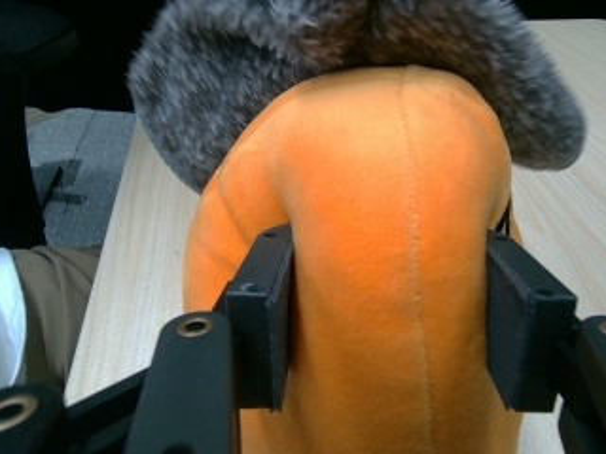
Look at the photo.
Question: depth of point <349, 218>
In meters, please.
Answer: About 0.079 m.

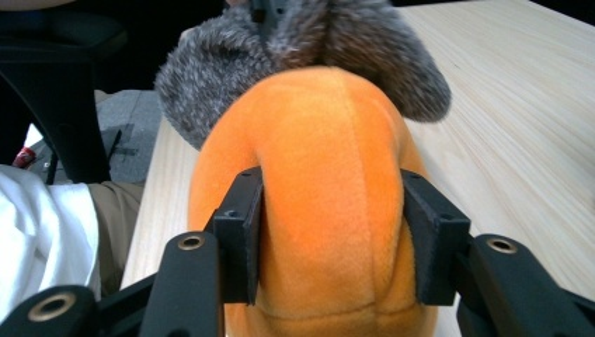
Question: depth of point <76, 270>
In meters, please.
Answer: About 0.273 m.

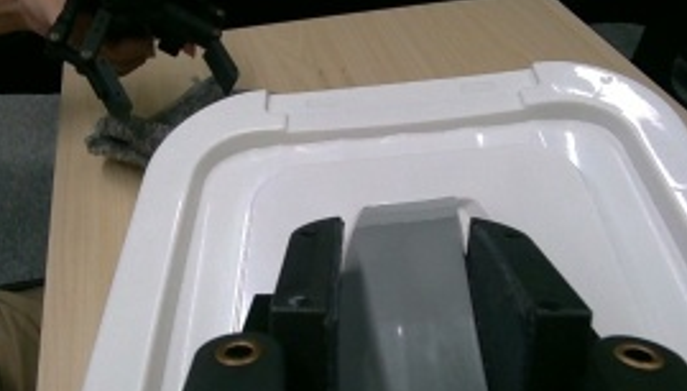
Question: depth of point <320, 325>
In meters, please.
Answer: About 0.071 m.

